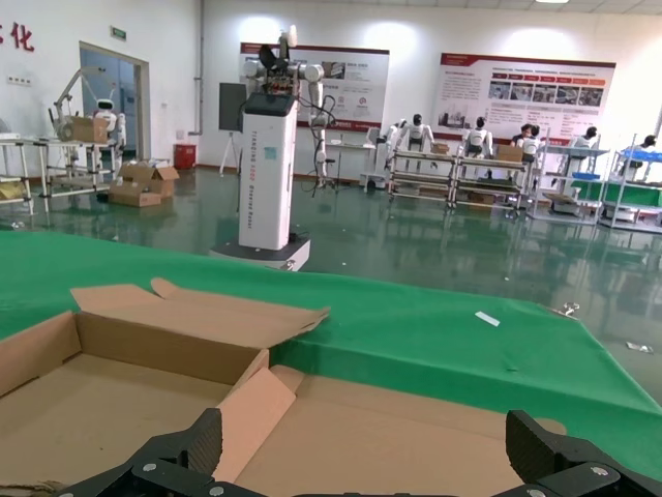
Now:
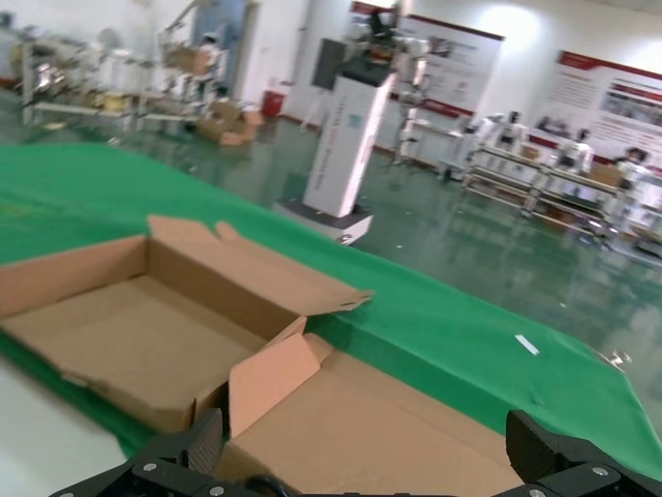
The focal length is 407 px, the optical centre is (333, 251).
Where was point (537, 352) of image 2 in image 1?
[499, 323]
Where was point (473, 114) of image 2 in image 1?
[380, 125]
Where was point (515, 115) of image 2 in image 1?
[418, 117]
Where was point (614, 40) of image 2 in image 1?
[483, 36]
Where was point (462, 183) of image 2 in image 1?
[387, 190]
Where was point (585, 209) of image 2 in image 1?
[502, 188]
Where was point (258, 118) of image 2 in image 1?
[173, 173]
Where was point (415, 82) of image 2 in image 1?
[319, 104]
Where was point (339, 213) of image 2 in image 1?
[278, 245]
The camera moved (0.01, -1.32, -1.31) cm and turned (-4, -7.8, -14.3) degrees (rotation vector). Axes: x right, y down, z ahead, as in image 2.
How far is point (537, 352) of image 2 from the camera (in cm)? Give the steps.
Match in image 1: (499, 323)
Lens distortion: small
Without the rotation = (499, 323) rotated by (4, 7.8, 14.3) degrees = (543, 346)
Disparity in x = 543 − 537 = 6 px, too small to triangulate
Estimated depth ≈ 61.6 cm
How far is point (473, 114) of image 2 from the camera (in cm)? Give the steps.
Match in image 1: (380, 125)
Lens distortion: small
Without the rotation = (380, 125) rotated by (4, 7.8, 14.3) degrees = (474, 113)
Disparity in x = 474 − 473 = 1 px, too small to triangulate
Estimated depth ≈ 589.4 cm
